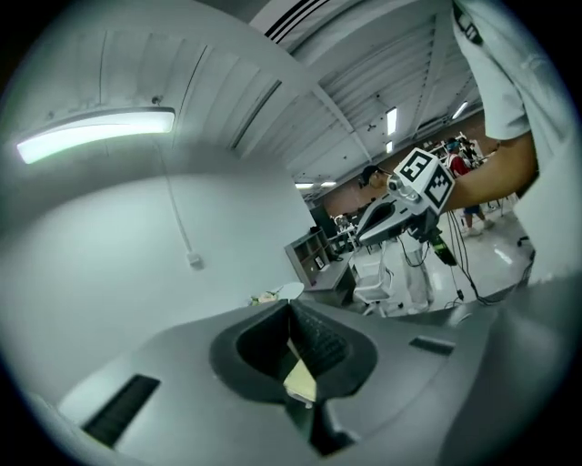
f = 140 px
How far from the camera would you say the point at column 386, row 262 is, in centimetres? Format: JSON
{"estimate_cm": 264.7}

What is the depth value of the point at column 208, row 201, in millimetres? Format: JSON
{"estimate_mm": 1237}

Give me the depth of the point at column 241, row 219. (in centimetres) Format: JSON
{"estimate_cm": 145.2}

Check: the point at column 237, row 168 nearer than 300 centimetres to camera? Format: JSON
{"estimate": true}

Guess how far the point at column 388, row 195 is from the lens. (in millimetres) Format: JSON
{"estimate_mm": 247}

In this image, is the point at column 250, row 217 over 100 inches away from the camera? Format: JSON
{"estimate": false}

